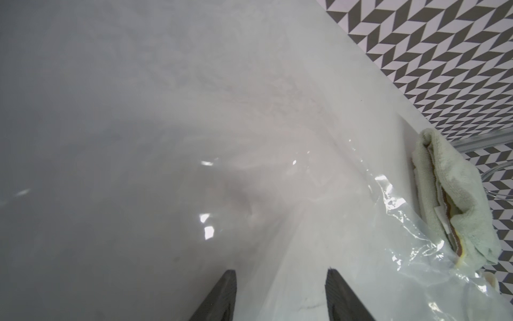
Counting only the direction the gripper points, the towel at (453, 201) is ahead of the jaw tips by 13.7 cm.
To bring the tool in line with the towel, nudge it right.
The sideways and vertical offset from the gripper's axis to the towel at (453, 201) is 26.3 cm to the right and 6.5 cm down.
